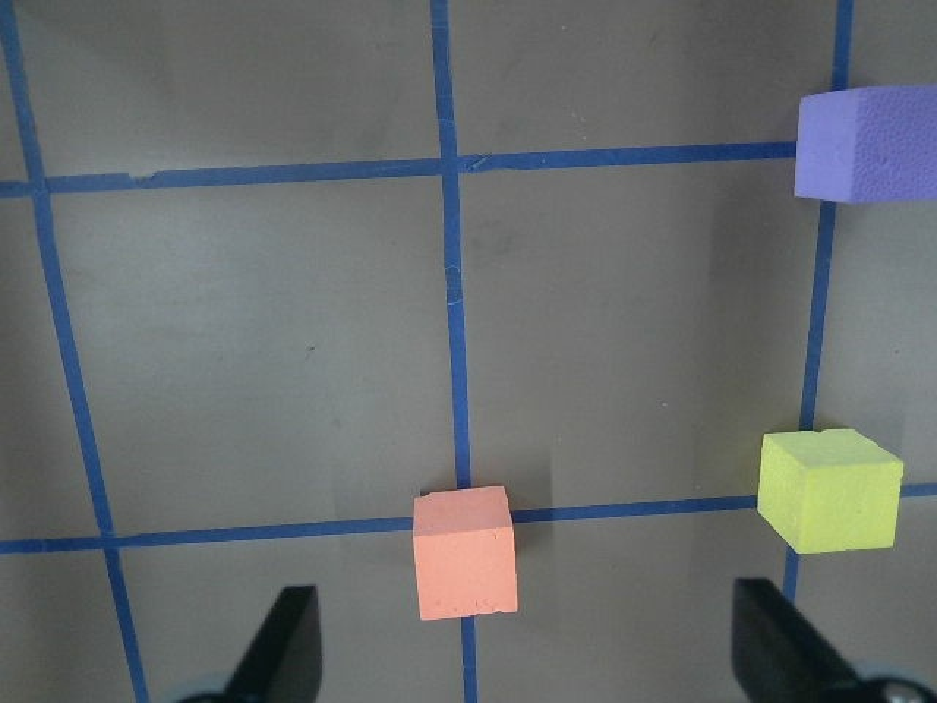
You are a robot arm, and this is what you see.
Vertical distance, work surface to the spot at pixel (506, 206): 0.0 centimetres
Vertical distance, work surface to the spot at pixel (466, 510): 3.5 centimetres
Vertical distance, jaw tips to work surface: 28.6 centimetres
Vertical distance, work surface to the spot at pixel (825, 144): 3.4 centimetres
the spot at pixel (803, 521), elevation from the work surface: 6.3 centimetres
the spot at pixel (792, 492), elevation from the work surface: 4.7 centimetres
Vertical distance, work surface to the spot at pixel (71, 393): 0.0 centimetres
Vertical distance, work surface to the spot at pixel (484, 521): 5.0 centimetres
